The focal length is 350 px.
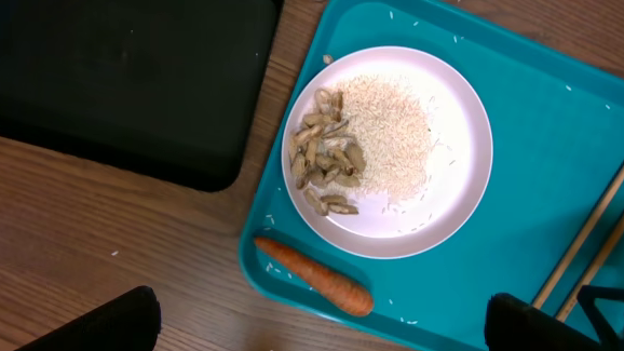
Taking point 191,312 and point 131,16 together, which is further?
point 191,312

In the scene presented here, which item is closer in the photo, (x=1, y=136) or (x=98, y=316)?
(x=98, y=316)

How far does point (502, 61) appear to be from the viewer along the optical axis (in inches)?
12.49

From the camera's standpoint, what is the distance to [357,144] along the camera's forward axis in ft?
1.026

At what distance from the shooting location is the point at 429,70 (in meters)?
0.308

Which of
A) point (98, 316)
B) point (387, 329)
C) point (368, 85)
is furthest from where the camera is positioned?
point (387, 329)

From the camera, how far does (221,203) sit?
0.333 meters

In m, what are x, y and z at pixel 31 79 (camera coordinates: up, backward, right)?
(0.086, -0.321, -0.250)

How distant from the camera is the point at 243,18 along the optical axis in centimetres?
31.4

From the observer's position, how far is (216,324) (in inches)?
13.64

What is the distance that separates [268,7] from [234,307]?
0.282m

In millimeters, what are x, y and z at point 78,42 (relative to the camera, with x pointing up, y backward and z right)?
(118, -318, -207)

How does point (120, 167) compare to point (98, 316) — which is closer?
point (98, 316)

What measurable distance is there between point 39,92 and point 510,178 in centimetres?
44.2

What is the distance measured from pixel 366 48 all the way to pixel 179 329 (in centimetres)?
32.4

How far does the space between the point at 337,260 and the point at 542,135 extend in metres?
0.229

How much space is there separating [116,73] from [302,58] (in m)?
0.168

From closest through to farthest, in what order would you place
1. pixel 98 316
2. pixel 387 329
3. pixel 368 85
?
pixel 98 316
pixel 368 85
pixel 387 329

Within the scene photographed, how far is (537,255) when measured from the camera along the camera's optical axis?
0.337 metres

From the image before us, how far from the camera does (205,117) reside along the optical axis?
324 mm

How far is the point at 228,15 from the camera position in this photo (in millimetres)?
314

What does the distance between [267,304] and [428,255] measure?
16.5 centimetres

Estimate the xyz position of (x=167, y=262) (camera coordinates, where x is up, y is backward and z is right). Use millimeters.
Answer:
(-84, -340, -138)
